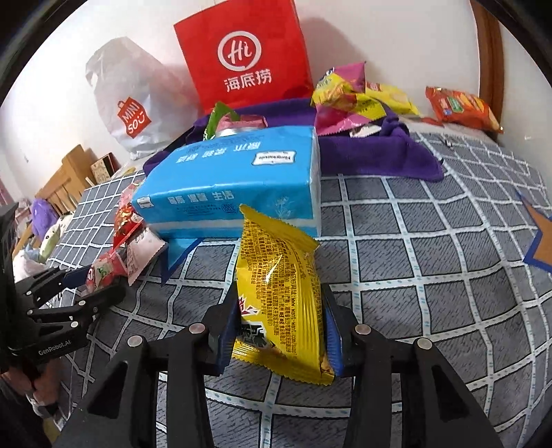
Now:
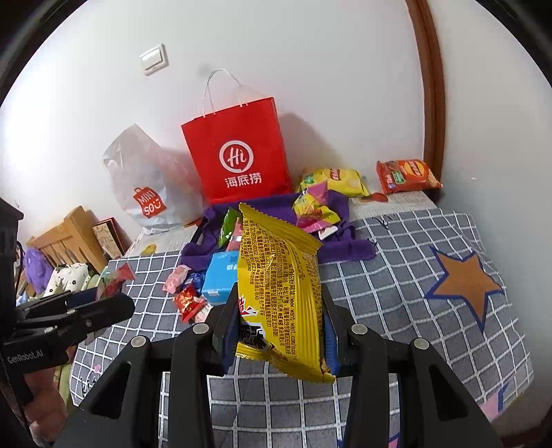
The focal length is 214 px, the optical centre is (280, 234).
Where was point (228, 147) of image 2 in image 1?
[229, 40]
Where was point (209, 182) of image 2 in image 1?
[205, 86]
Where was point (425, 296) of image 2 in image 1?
[525, 260]
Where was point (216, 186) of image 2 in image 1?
[212, 90]
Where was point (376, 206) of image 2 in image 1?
[430, 127]
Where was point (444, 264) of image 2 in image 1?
[534, 217]
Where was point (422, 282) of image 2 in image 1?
[515, 234]
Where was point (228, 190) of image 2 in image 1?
[228, 95]
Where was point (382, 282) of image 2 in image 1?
[462, 220]
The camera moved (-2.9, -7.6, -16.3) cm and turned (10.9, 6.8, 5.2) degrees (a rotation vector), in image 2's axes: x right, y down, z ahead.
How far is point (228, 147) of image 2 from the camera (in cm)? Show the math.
Same point in image 1: (229, 40)
Lens distortion: too large to triangulate
Estimated depth ≈ 45.6 cm
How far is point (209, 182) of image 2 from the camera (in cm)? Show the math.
Same point in image 1: (205, 86)
Lens distortion: too large to triangulate
Estimated depth ≈ 51.9 cm
